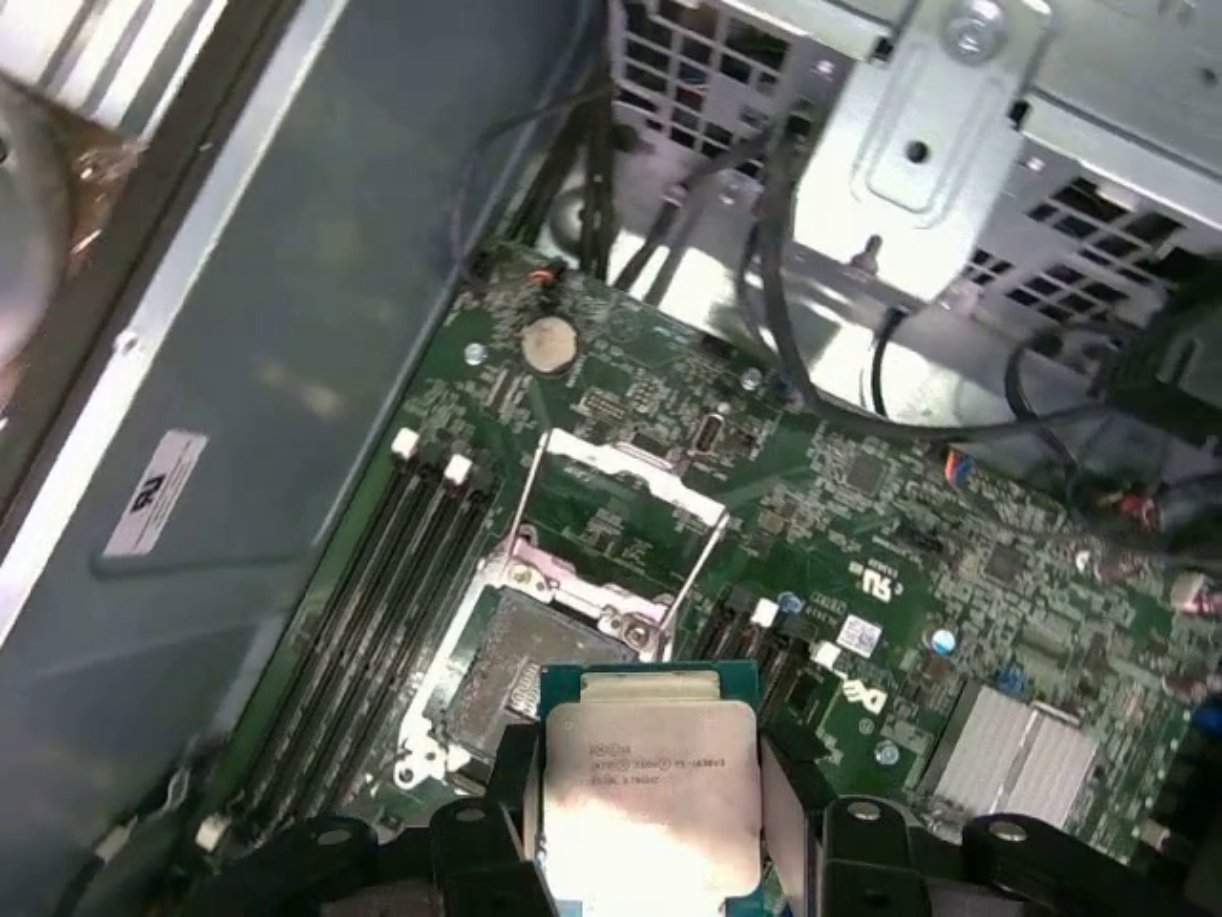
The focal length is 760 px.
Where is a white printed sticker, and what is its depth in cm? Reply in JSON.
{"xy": [176, 457], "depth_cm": 16.8}
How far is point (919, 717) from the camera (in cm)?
26.6
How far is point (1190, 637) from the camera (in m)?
0.266
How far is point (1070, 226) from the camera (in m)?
0.224
